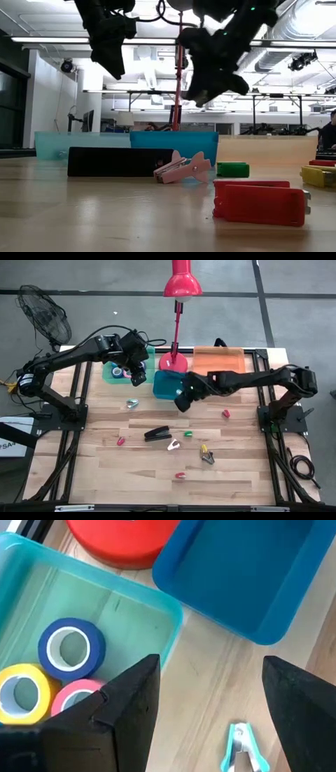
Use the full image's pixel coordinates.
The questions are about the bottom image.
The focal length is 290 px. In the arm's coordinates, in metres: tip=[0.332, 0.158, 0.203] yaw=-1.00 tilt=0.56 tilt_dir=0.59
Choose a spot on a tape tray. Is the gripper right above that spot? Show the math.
Tape tray: at (9, 595)
Going straight down, the gripper lands at: (200, 681)
Error right in the picture: about -0.202 m
Error up in the picture: about 0.088 m
Picture right, in the arm's axes = (cos(yaw), sin(yaw)) = (cos(-1.00), sin(-1.00)) = (0.540, -0.841)
Picture up, in the arm's axes = (-sin(yaw), cos(yaw)) = (0.841, 0.540)
Move = error right * picture right + error up * picture up = -0.202 * (0.540, -0.841) + 0.088 * (0.841, 0.540) = (-0.035, 0.217) m
New position = tip + move = (0.332, 0.158) + (-0.035, 0.217) = (0.297, 0.375) m
Length of the move = sqrt((-0.035)^2 + 0.217^2) = 0.220 m
Lined up (within 0.02 m)? 0.220 >= 0.02, so no
